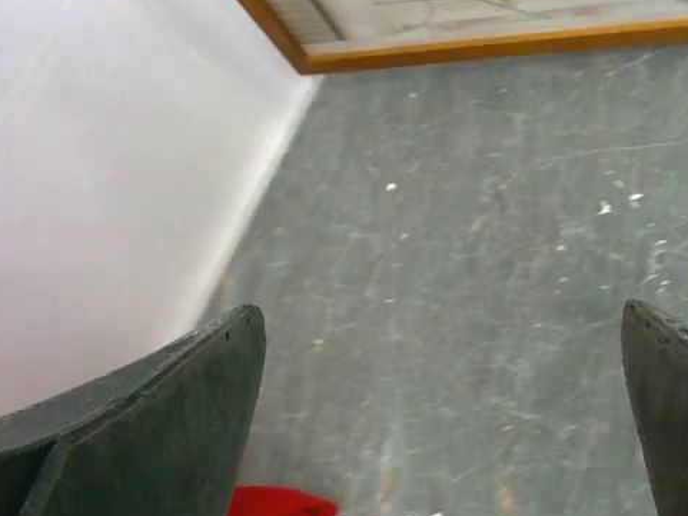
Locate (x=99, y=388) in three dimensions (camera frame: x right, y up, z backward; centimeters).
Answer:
(-3.7, -2.0, -10.3)

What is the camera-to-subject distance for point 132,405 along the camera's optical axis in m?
0.09

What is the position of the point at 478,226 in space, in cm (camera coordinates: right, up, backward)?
(11.5, 2.7, -51.7)

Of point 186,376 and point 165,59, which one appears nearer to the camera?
point 186,376

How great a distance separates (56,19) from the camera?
0.52 metres

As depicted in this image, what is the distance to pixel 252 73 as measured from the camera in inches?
25.80

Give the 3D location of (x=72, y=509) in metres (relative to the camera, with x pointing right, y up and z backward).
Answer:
(-0.032, -0.030, -0.080)

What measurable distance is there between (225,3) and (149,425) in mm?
587

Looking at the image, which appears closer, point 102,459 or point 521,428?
point 102,459

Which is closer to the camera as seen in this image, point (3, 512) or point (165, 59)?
point (3, 512)

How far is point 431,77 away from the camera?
0.60m

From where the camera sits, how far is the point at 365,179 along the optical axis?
1.978ft

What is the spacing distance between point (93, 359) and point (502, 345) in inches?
15.56

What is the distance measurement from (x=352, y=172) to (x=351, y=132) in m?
0.05

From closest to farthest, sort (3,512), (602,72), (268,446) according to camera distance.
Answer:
(3,512)
(602,72)
(268,446)

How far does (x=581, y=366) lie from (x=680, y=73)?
0.813 feet

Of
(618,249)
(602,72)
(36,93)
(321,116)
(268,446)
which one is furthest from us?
(321,116)

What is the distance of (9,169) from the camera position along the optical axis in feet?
1.76

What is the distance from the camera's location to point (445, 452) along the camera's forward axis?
18.57 inches

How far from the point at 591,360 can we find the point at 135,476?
1.302 ft

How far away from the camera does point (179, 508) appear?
0.11 m

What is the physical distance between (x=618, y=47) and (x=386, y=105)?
0.753ft

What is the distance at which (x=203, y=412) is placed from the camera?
4.62 inches
